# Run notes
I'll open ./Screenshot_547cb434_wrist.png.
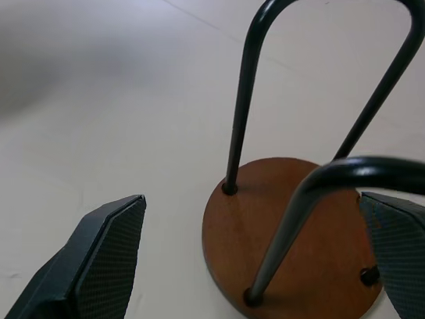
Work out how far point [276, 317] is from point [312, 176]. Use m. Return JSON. {"estimate_m": 0.103}
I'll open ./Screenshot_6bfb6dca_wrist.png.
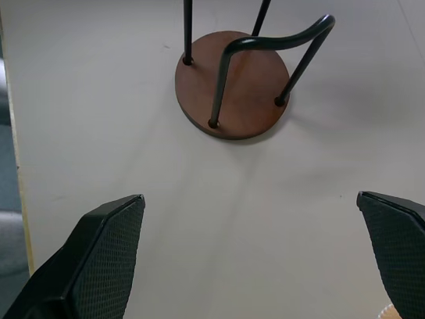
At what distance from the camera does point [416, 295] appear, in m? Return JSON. {"estimate_m": 0.071}
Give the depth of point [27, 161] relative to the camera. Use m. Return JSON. {"estimate_m": 0.243}
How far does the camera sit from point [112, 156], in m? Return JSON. {"estimate_m": 0.250}
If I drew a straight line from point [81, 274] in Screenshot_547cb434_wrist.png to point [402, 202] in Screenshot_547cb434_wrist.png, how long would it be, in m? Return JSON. {"estimate_m": 0.084}
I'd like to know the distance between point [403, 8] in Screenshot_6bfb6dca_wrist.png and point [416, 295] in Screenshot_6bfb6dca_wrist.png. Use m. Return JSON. {"estimate_m": 0.345}
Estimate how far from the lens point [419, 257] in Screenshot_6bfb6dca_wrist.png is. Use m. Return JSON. {"estimate_m": 0.071}
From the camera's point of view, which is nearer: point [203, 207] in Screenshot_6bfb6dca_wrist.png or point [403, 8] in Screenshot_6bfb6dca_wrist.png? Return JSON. {"estimate": "point [203, 207] in Screenshot_6bfb6dca_wrist.png"}
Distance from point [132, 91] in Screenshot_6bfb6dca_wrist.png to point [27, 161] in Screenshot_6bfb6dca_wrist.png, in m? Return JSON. {"estimate_m": 0.100}
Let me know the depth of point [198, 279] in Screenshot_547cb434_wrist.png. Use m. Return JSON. {"estimate_m": 0.155}
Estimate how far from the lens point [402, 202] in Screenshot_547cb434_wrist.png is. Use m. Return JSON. {"estimate_m": 0.085}
